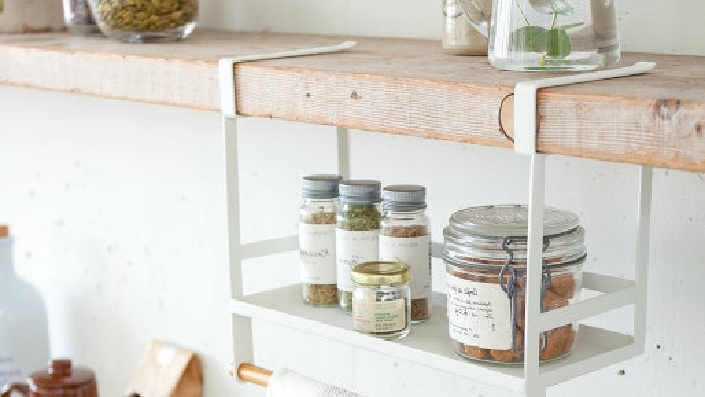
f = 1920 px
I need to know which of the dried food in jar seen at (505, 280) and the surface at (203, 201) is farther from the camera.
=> The surface at (203, 201), it's more distant.
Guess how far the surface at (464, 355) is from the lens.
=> 142 centimeters or so.
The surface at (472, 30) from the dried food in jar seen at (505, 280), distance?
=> That's roughly 21 centimeters.
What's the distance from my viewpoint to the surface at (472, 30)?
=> The depth is 148 centimeters.
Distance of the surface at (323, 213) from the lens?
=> Approximately 155 centimeters.
